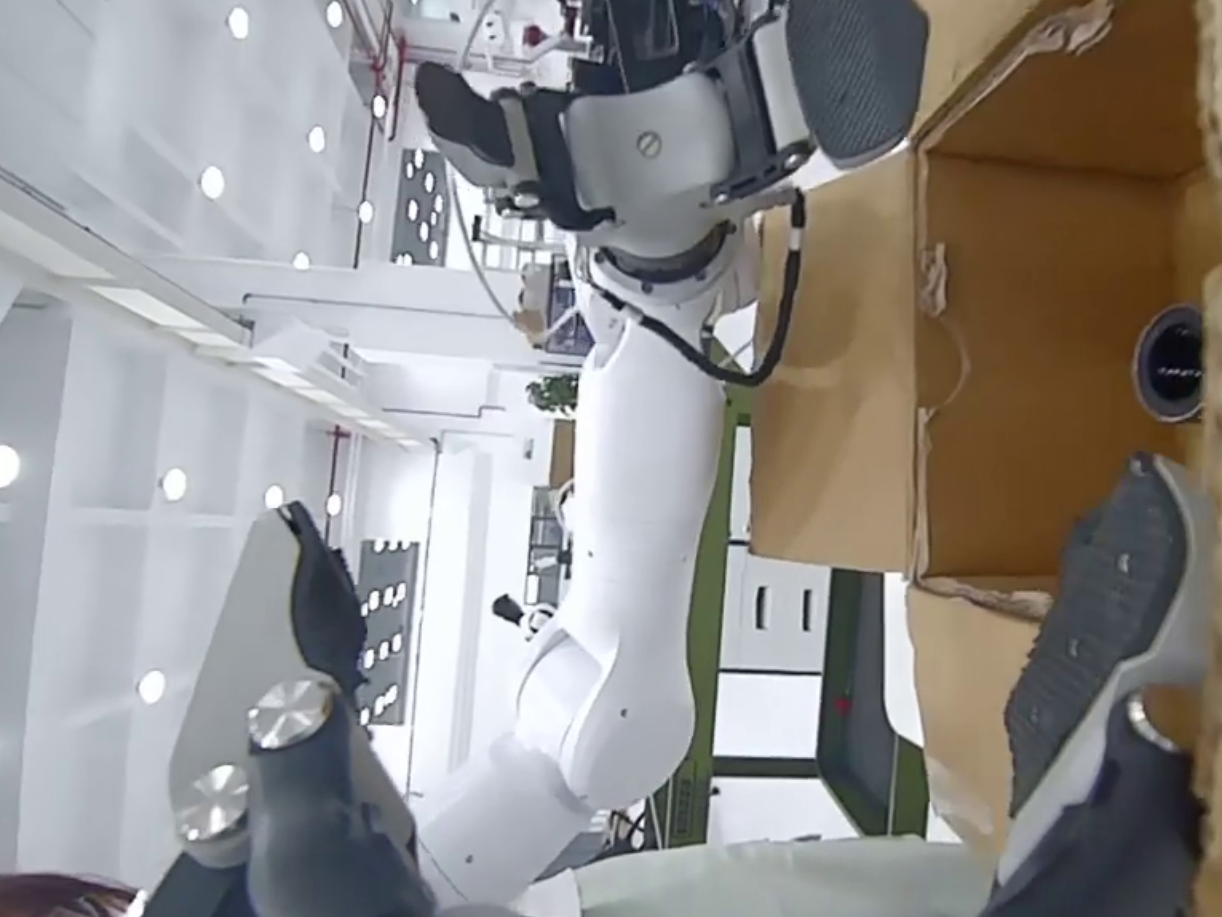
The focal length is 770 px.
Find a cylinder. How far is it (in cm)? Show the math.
Location: (1168, 365)
Edge pixels: (1169, 307), (1169, 424)
Size in pixels = 424 - 307 = 117 px
Real size ≈ 5.2 cm
Distance = focal length · real size / size in pixels = 770 · 5.2 / 117 = 34.2 cm
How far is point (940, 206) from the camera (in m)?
0.400
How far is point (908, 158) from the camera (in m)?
0.408
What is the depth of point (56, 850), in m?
4.583
